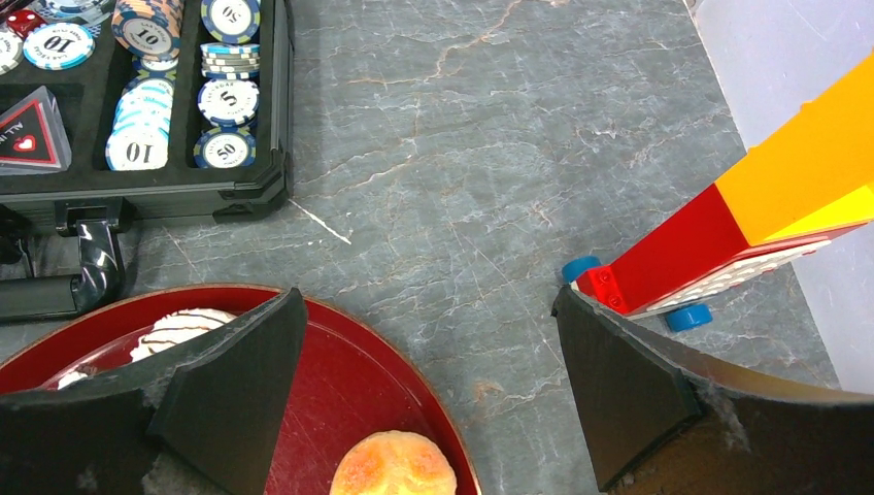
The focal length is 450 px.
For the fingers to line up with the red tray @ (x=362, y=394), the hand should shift 1.7 in left.
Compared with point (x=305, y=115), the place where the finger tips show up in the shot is lower.
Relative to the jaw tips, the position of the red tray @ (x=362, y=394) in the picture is lower.
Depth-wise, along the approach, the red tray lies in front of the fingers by 0.8 in.
